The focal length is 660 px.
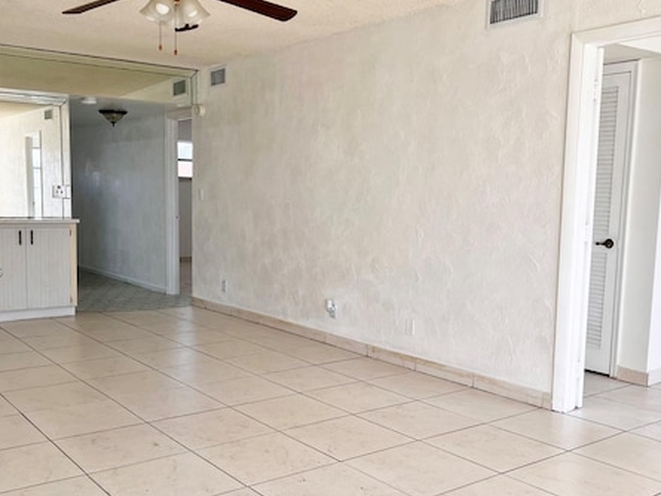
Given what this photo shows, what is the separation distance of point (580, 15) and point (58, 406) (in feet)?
12.6

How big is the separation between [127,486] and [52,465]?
458 millimetres

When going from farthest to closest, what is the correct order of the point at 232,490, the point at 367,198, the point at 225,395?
the point at 367,198 > the point at 225,395 > the point at 232,490

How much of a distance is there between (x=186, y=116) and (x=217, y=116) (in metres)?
0.68

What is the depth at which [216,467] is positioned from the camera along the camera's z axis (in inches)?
121

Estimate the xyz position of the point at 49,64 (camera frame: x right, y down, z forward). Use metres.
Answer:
(-2.76, -1.80, 6.43)

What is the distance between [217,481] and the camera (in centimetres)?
292

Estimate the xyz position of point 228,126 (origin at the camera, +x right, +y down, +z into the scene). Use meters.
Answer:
(-1.09, -1.28, 7.03)

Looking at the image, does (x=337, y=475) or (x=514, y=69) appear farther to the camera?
(x=514, y=69)

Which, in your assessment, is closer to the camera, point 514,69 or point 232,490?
point 232,490

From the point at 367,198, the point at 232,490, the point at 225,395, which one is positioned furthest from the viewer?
the point at 367,198

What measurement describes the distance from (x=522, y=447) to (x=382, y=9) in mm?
3157

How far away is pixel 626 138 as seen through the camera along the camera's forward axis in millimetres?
4829

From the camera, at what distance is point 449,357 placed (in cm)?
477

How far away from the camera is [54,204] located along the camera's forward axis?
684cm

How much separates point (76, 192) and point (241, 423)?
26.2 feet

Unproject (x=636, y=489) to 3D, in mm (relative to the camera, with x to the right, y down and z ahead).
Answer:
(1369, 1085, 3039)

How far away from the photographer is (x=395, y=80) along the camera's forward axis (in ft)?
16.8

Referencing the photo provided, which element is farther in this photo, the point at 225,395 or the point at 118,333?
the point at 118,333

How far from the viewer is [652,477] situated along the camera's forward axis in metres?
3.18

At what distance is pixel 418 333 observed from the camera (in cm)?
499

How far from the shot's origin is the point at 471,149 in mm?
4558

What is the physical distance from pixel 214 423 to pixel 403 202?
227 cm
